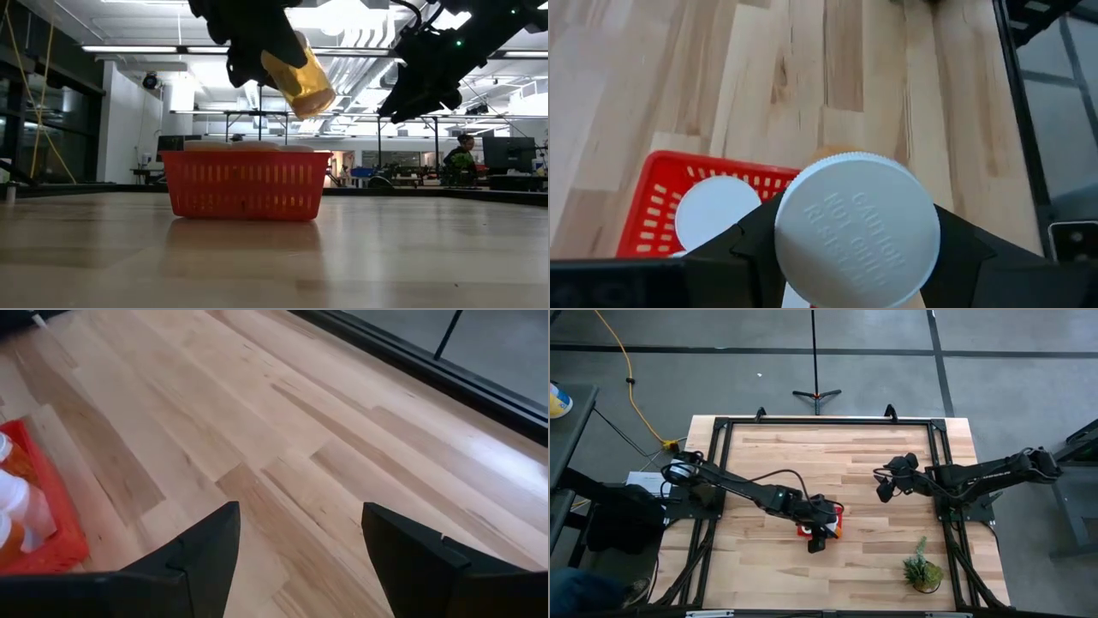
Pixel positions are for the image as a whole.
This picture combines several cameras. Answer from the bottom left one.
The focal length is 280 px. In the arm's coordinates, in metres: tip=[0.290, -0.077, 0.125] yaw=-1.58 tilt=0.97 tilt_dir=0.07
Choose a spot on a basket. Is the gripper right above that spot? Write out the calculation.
Basket: at (72, 544)
Going straight down, the gripper lands at: (310, 584)
Offset right in the picture ≈ -0.185 m
Offset up in the picture ≈ 0.022 m
Picture right, in the arm's axes = (cos(yaw), sin(yaw)) = (cos(-1.58), sin(-1.58)) = (-0.009, -1.000)
Picture up, in the arm's axes = (-sin(yaw), cos(yaw)) = (1.000, -0.009)
Move = offset right * picture right + offset up * picture up = -0.185 * (-0.009, -1.000) + 0.022 * (1.000, -0.009) = (0.024, 0.185) m
Target = tip + move = (0.290, -0.077) + (0.024, 0.185) = (0.314, 0.108) m
Length of the move = sqrt(0.024^2 + 0.185^2) = 0.187 m
Lined up (within 0.02 m)? 0.187 >= 0.02, so no
